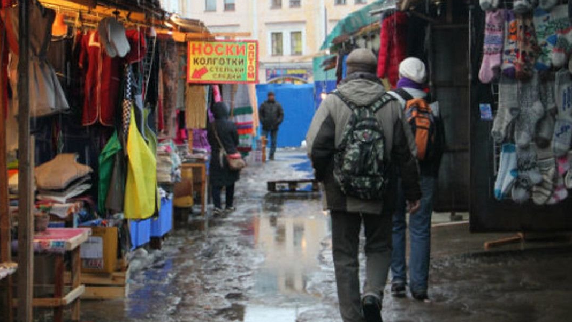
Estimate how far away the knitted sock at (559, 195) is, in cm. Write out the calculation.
Edges: (547, 203), (568, 192)
Actual size ≈ 16.7 cm
Apparent size = sqrt((568 - 547)^2 + (203 - 192)^2) = 24 px
Focal length ≈ 810 px
Distance from the camera = focal length * actual size / apparent size = 810 * 16.7 / 24 = 563.6 cm
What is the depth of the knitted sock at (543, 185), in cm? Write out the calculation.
Edges: (549, 157), (541, 205)
Actual size ≈ 34.2 cm
Apparent size = sqrt((549 - 541)^2 + (205 - 157)^2) = 49 px
Distance from the camera = focal length * actual size / apparent size = 810 * 34.2 / 49 = 565.3 cm
